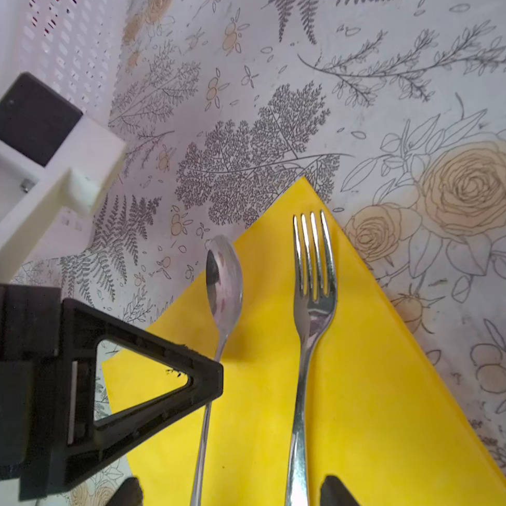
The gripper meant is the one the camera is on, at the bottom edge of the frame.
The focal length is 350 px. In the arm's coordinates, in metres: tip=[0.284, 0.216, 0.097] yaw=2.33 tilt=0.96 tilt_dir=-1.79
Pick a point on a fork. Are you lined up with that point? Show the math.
Fork: pixel (314, 303)
Where the gripper would land if lowered vertically: (342, 461)
Error right in the image ≈ -0.006 m
Error up in the image ≈ 0.069 m
Image right, in the arm's axes = (cos(yaw), sin(yaw)) = (cos(2.33), sin(2.33)) = (-0.688, 0.725)
Image up, in the arm's axes = (-sin(yaw), cos(yaw)) = (-0.725, -0.688)
Move = error right · image right + error up · image up = -0.006 · (-0.688, 0.725) + 0.069 · (-0.725, -0.688) = (-0.046, -0.052) m
Goal = tip + move = (0.284, 0.216) + (-0.046, -0.052) = (0.238, 0.164) m
Length of the move = √((-0.046)² + (-0.052)²) = 0.069 m
Lined up (within 0.02 m)? 0.069 ≥ 0.02, so no
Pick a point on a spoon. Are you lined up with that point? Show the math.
Spoon: pixel (224, 277)
Where the gripper would land if lowered vertically: (342, 461)
Error right in the image ≈ -0.038 m
Error up in the image ≈ 0.080 m
Image right, in the arm's axes = (cos(yaw), sin(yaw)) = (cos(2.33), sin(2.33)) = (-0.688, 0.725)
Image up, in the arm's axes = (-sin(yaw), cos(yaw)) = (-0.725, -0.688)
Move = error right · image right + error up · image up = -0.038 · (-0.688, 0.725) + 0.080 · (-0.725, -0.688) = (-0.032, -0.083) m
Goal = tip + move = (0.284, 0.216) + (-0.032, -0.083) = (0.252, 0.133) m
Length of the move = √((-0.032)² + (-0.083)²) = 0.089 m
Lined up (within 0.02 m)? 0.089 ≥ 0.02, so no
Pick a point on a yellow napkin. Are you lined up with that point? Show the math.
Yellow napkin: pixel (390, 435)
Where the gripper would land if lowered vertically: (342, 461)
Error right in the image ≈ 0.022 m
Error up in the image ≈ 0.011 m
Image right, in the arm's axes = (cos(yaw), sin(yaw)) = (cos(2.33), sin(2.33)) = (-0.688, 0.725)
Image up, in the arm's axes = (-sin(yaw), cos(yaw)) = (-0.725, -0.688)
Move = error right · image right + error up · image up = 0.022 · (-0.688, 0.725) + 0.011 · (-0.725, -0.688) = (-0.023, 0.008) m
Goal = tip + move = (0.284, 0.216) + (-0.023, 0.008) = (0.261, 0.224) m
Length of the move = √((-0.023)² + 0.008²) = 0.024 m
Lined up (within 0.02 m)? 0.024 ≥ 0.02, so no
